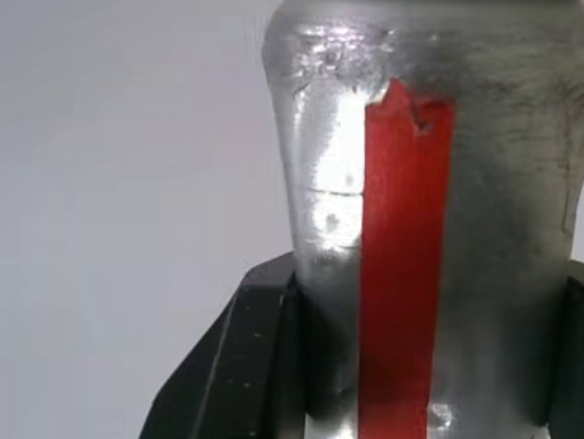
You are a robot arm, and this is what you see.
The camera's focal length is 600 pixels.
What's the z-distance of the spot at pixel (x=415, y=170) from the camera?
66 mm
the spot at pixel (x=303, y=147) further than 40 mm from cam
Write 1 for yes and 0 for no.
1
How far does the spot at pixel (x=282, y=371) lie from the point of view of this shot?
71 mm
